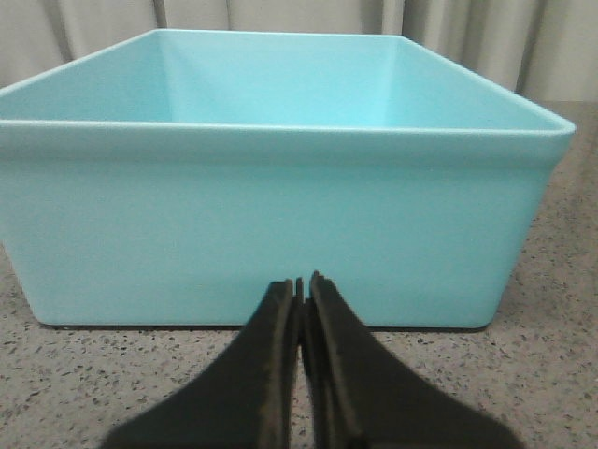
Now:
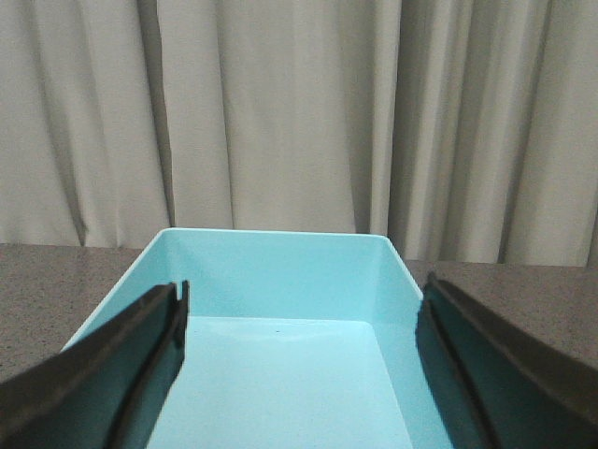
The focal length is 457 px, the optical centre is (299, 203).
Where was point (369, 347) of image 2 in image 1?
hidden
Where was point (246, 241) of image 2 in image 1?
[246, 43]
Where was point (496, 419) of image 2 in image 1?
on the gripper
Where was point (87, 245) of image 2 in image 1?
hidden
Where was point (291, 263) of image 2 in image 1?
[297, 69]
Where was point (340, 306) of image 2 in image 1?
[350, 119]
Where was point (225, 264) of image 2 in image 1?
[225, 71]
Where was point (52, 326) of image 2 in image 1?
hidden
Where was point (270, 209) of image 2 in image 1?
hidden
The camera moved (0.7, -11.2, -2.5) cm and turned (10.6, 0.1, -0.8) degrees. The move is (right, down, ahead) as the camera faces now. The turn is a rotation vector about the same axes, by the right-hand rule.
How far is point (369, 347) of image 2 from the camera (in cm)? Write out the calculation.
Same point in image 1: hidden, so can't triangulate
Depth ≈ 47.0 cm
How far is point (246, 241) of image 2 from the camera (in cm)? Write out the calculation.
Same point in image 1: (246, 43)
Lens distortion: small
Without the rotation = (246, 43) rotated by (-10.6, -0.1, 0.8) degrees = (249, 132)
Parallax in y = 132 − 241 = -109 px
Pixels from centre = 132 − 203 = -71 px
Depth = (focal length × move down − pixels from centre × move ahead) ÷ parallax = (457 × (-11.2) − (-71) × (-2.5)) ÷ (-109) = (-5118.4 − 177.5) ÷ (-109) = -5295.9 ÷ (-109) = 48.6 cm
